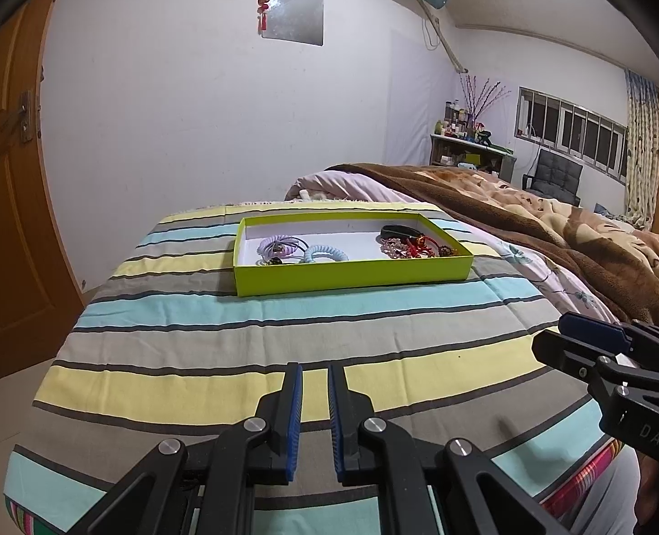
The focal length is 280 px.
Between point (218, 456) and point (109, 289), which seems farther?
point (109, 289)

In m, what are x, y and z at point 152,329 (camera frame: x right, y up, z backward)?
(-0.166, -0.055, -0.220)

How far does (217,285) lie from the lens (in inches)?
11.35

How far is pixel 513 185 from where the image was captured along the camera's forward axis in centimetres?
208.1

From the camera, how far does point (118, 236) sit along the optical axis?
1.030 m

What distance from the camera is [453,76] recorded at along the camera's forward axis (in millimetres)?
2148

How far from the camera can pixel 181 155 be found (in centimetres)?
109.8

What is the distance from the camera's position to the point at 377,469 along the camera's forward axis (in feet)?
0.201

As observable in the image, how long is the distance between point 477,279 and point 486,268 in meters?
0.035

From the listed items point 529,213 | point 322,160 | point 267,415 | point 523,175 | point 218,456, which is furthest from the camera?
point 523,175

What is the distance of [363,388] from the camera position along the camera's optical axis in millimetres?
186

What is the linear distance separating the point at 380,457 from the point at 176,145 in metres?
1.377

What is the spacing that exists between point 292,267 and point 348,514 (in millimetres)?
214

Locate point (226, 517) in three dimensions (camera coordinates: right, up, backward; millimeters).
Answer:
(-20, -50, -36)

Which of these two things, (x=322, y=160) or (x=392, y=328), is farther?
(x=322, y=160)

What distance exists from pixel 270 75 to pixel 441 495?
159.6 cm

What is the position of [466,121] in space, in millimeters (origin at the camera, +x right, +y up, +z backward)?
(1363, 1492, -2274)

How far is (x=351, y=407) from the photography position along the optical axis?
84 mm

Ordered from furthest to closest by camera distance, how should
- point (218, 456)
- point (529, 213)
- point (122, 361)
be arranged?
point (529, 213), point (122, 361), point (218, 456)

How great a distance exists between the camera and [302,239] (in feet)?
1.304

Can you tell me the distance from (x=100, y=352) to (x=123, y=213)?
1.153 meters

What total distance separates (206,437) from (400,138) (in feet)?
7.586

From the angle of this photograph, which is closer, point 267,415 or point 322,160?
point 267,415
